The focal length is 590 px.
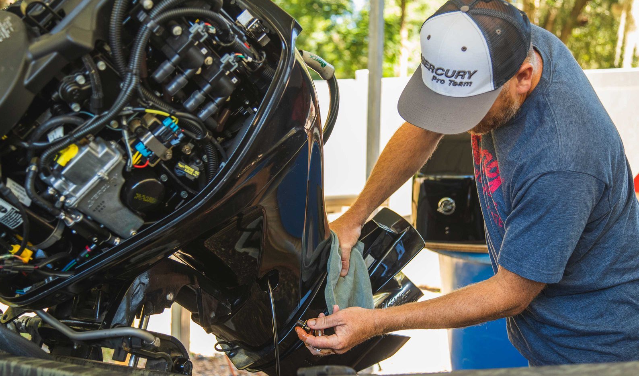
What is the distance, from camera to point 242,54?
4.50ft

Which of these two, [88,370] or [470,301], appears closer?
[88,370]

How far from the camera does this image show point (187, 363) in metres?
1.55

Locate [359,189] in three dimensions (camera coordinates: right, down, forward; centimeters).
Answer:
(45, 1, 653)

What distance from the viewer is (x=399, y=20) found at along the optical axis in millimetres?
17669

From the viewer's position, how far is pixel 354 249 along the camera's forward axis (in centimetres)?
186

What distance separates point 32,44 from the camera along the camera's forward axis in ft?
3.74

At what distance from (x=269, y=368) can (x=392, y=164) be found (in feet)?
2.73

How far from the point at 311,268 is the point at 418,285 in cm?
328

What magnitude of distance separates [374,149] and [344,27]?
13.7m

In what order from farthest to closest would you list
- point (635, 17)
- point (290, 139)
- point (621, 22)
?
1. point (621, 22)
2. point (635, 17)
3. point (290, 139)

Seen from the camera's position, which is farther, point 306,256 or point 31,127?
point 306,256

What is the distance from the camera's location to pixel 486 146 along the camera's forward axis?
1813 millimetres

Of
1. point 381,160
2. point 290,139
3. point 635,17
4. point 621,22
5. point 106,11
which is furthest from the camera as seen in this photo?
point 621,22

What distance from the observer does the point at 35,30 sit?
3.88 ft

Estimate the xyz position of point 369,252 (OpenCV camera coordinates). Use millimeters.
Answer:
(165, 214, 1938)

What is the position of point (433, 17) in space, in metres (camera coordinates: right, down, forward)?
(0.31, -0.46, 1.58)

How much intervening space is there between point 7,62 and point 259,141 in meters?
0.54

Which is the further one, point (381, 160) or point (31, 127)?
point (381, 160)

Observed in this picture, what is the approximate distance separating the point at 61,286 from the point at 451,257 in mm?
1973

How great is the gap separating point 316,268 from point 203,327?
1.30 ft

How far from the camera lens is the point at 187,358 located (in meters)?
1.58

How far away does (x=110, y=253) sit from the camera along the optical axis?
4.29 feet
